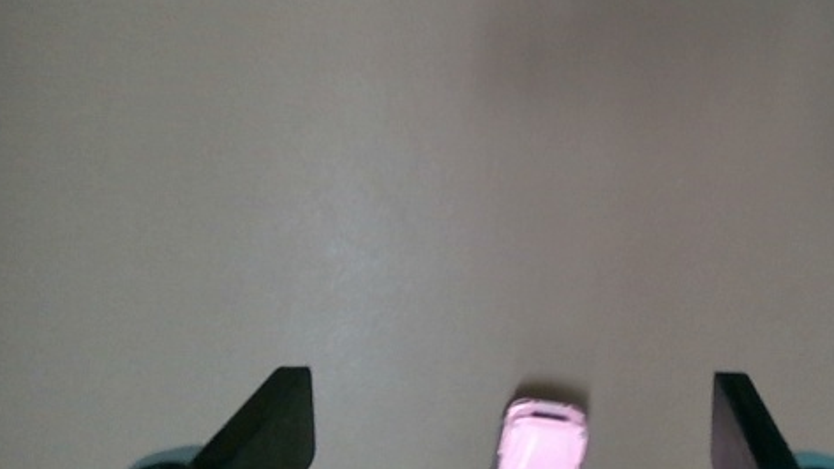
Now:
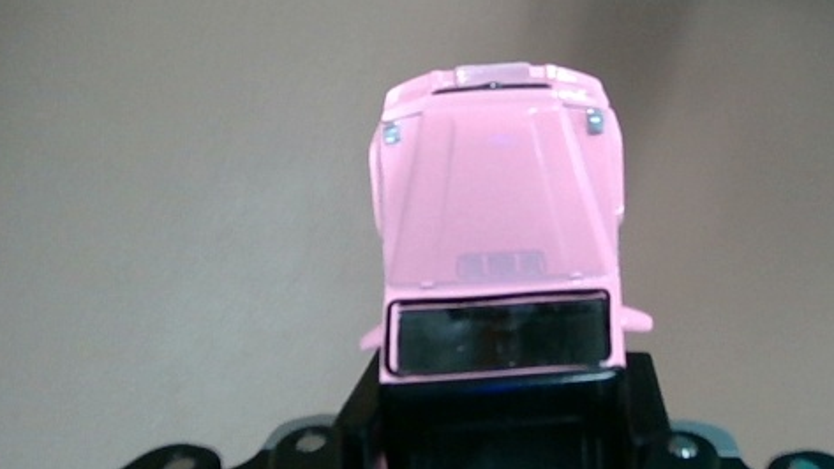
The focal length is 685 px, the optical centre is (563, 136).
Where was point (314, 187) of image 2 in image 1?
[281, 221]
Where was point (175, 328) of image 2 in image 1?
[190, 378]
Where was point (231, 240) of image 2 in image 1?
[218, 287]
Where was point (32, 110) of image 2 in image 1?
[8, 206]
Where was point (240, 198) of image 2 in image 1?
[216, 246]
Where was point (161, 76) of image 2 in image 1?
[113, 149]
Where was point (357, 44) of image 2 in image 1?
[285, 75]
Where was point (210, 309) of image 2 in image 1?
[217, 354]
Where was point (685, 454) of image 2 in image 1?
on the gripper
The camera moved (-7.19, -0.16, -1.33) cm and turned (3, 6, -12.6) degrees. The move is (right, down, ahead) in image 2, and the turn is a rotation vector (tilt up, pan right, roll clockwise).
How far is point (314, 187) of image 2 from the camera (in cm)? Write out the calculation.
In image 1: (281, 221)
Lens distortion: small
Corrected for the turn = (281, 221) rotated by (-3, -6, 12.6) degrees = (175, 187)
Disparity in x = 175 - 314 = -139 px
Pixels from centre = 175 - 563 = -388 px
Depth = (focal length × move right - pixels from centre × move ahead) / disparity = (685 × (-7.19) - (-388) × (-1.33)) / (-139) = (-4925.15 - 516.04) / (-139) = -5441.19 / (-139) = 39.1 cm
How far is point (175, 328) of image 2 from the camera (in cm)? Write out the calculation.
In image 1: (190, 378)
Lens distortion: small
Corrected for the turn = (190, 378) rotated by (-3, -6, 12.6) degrees = (30, 334)
Disparity in x = 30 - 175 = -145 px
Pixels from centre = 30 - 563 = -533 px
Depth = (focal length × move right - pixels from centre × move ahead) / disparity = (685 × (-7.19) - (-533) × (-1.33)) / (-145) = (-4925.15 - 708.89) / (-145) = -5634.04 / (-145) = 38.9 cm
